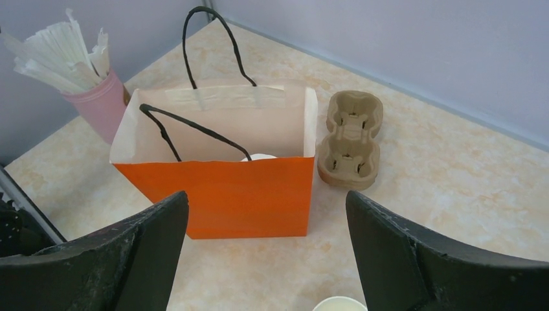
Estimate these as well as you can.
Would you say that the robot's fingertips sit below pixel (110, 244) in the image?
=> no
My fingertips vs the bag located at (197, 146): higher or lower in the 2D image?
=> lower
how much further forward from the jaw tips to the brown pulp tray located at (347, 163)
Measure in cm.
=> 25.8
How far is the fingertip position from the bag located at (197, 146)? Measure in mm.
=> 305
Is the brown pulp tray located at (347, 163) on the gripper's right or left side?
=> right
